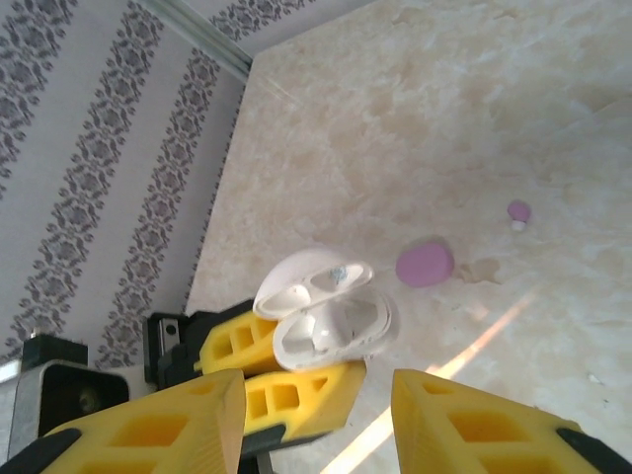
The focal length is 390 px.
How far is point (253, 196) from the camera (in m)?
0.679
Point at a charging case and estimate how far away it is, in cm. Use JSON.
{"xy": [334, 318], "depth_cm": 13.9}
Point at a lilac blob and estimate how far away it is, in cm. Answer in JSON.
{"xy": [518, 209], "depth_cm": 37.3}
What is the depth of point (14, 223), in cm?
57.6
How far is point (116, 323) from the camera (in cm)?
68.8
